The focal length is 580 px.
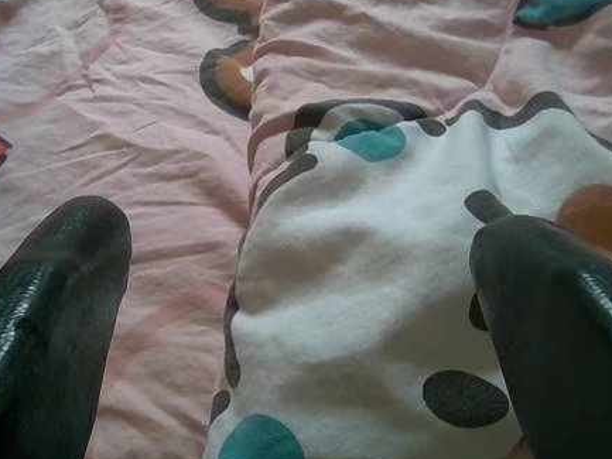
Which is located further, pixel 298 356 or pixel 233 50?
pixel 233 50

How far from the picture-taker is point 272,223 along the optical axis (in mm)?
209

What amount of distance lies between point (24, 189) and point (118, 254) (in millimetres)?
243

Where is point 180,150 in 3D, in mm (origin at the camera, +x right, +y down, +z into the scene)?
(-68, -42, 297)

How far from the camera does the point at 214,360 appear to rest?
0.762ft

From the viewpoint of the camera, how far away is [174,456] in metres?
0.22

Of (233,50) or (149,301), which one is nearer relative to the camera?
(149,301)

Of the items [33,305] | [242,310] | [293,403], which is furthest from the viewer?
[242,310]

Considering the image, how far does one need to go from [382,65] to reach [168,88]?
133 mm

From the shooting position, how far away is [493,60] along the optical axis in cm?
26.8

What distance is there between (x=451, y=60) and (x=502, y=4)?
0.04 metres

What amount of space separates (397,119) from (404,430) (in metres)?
0.13

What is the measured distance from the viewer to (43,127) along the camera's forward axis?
32.5 centimetres

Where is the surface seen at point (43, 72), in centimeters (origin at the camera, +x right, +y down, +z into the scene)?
(-17.2, -10.3, 35.3)

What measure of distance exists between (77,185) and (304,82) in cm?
13.6

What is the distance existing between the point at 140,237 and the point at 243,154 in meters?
0.07

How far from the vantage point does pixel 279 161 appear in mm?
232

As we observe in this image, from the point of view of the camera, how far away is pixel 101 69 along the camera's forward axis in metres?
0.35

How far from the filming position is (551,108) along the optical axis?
230mm

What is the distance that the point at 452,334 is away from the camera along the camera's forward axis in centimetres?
18.1

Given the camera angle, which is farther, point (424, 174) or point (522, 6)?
point (522, 6)

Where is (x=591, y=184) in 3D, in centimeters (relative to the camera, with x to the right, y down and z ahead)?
(10.0, -1.6, 20.7)

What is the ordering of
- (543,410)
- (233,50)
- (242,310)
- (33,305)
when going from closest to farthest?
(33,305) → (543,410) → (242,310) → (233,50)
